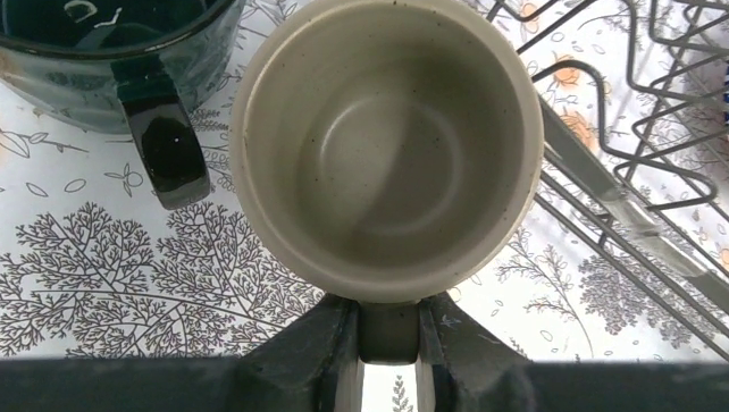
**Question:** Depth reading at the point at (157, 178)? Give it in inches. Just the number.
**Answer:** 5.3

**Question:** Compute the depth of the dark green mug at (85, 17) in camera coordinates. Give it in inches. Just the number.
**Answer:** 7.7

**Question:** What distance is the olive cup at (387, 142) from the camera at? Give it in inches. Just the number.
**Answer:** 5.4

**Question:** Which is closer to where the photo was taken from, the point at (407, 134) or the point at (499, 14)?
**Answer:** point at (407, 134)

